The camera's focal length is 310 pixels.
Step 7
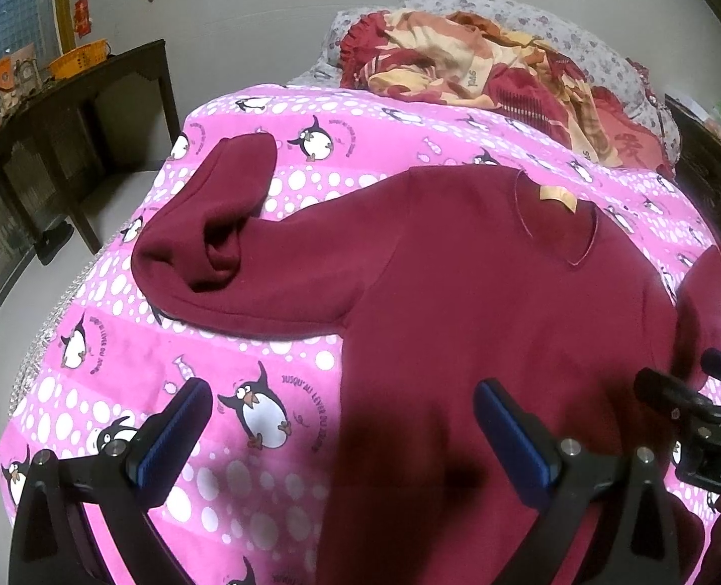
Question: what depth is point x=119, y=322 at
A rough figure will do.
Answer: The depth is 20 cm.

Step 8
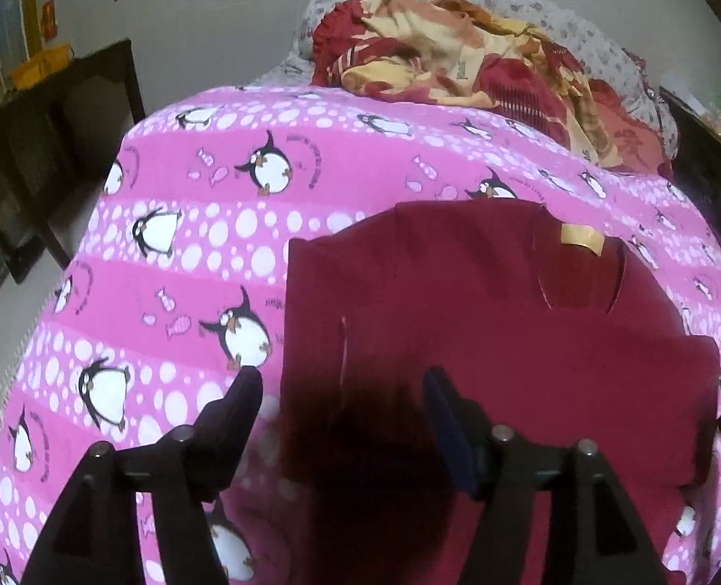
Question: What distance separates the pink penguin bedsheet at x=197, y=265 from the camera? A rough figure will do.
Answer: That's 21 cm.

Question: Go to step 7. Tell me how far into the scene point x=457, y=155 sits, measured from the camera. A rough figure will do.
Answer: Its depth is about 30 cm.

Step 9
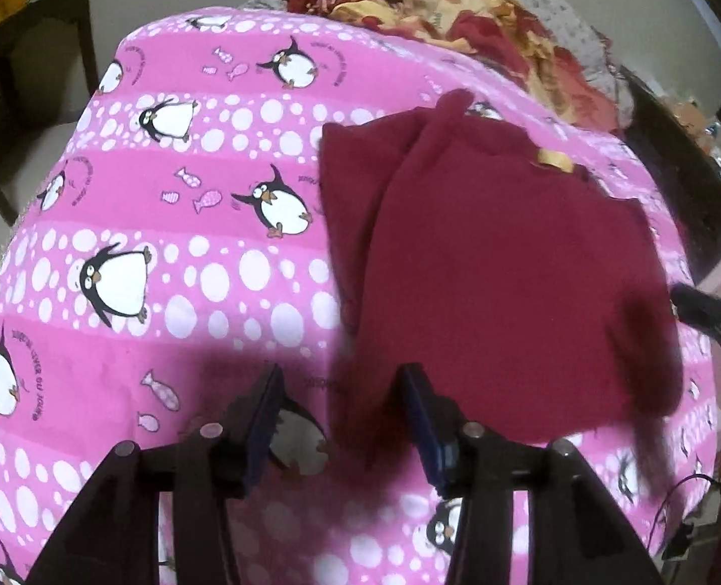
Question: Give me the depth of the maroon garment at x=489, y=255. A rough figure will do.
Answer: That's 18 cm.

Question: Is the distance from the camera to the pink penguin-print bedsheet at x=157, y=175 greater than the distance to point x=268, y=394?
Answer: Yes.

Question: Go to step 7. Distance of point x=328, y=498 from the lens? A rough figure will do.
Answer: 16 cm.

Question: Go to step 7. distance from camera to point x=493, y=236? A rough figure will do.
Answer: Looks like 26 cm.

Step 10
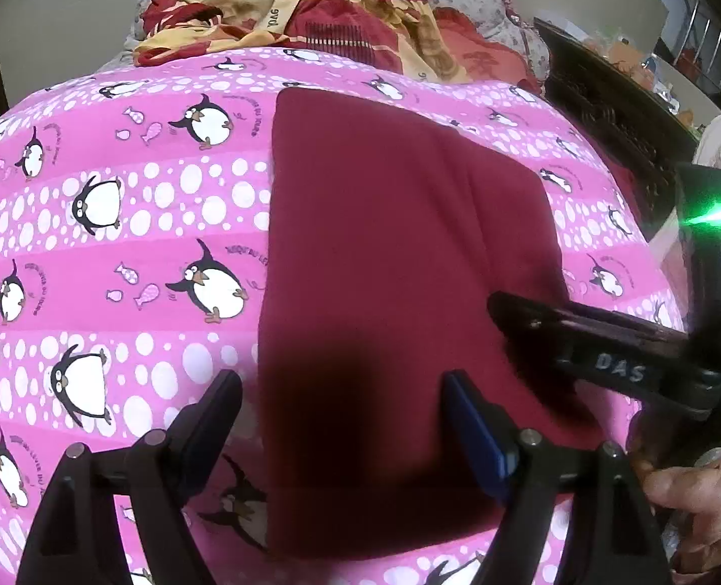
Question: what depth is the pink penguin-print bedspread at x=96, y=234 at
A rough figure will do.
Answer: Maybe 17 cm.

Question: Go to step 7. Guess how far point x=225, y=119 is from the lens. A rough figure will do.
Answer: About 32 cm.

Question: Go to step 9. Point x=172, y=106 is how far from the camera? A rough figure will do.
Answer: I'd estimate 19 cm.

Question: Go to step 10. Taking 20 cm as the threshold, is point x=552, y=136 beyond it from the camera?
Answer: Yes.

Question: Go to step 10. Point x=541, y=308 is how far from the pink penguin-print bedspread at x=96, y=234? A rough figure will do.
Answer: Around 30 cm, point to point.

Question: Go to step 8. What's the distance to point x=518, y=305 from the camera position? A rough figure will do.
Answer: Point x=518, y=305 sits about 19 cm away.

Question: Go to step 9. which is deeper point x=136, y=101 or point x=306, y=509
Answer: Point x=136, y=101 is the more distant one.

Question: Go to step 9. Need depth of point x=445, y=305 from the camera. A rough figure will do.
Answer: Looks like 15 cm.

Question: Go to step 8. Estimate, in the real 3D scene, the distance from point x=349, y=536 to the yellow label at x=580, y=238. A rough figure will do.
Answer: That's roughly 26 cm.

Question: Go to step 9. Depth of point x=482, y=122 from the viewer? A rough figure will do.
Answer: It's about 23 cm away.

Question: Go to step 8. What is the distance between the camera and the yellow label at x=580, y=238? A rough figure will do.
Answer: The depth is 20 cm.

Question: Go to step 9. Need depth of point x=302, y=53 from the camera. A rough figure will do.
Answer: Around 21 cm.

